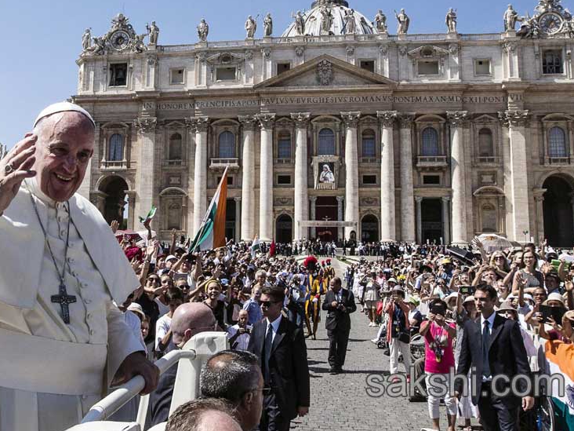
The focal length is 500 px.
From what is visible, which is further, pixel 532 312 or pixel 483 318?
pixel 532 312

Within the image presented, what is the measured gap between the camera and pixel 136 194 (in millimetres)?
41797

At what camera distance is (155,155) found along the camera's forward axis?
41839 millimetres

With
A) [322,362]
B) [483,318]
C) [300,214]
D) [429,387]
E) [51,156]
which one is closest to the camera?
[51,156]

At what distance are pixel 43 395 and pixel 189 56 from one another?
44.4 metres

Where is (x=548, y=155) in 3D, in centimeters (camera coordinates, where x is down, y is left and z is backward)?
(-471, -2062, -4098)

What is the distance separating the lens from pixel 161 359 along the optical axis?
2.16m

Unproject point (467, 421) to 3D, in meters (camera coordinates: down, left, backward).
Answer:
(2.83, -2.48, -7.04)

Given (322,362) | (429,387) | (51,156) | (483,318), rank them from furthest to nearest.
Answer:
(322,362) > (429,387) > (483,318) > (51,156)

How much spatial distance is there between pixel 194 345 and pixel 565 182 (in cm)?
4677

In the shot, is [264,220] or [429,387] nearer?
[429,387]

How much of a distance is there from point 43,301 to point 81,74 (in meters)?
46.7

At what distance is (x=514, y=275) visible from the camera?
9310 millimetres

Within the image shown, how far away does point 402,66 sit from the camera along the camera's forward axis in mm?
41768

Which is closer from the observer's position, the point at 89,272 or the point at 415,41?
the point at 89,272

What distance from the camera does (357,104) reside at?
40.9 m

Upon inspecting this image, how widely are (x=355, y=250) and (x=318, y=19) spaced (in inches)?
1392

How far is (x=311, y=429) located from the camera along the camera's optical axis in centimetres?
673

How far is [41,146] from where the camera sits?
6.64ft

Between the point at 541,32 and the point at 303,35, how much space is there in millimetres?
19208

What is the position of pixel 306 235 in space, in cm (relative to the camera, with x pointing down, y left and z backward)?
(162, -156, -3978)

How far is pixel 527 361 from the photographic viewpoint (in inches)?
225

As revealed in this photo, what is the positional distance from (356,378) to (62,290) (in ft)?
27.3
